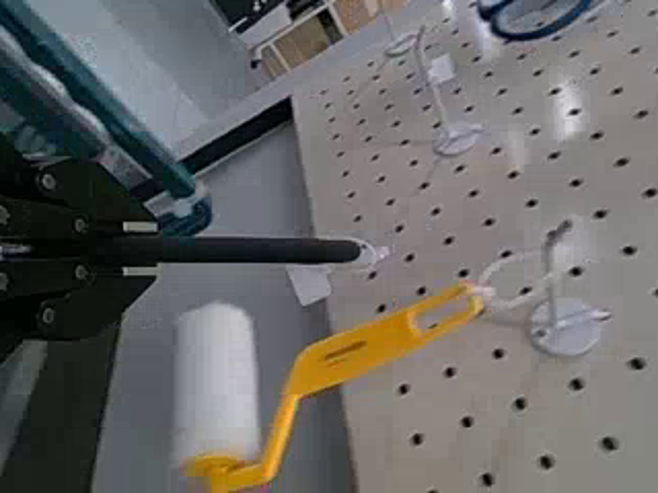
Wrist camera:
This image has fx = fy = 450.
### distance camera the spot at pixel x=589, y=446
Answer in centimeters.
20.1 cm

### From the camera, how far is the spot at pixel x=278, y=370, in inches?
13.7 in

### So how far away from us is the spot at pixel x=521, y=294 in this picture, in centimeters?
25.6 cm

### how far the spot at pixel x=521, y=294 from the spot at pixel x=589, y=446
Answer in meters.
0.085 m

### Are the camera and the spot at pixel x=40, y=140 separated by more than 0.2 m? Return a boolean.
true

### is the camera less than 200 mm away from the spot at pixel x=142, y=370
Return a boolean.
false

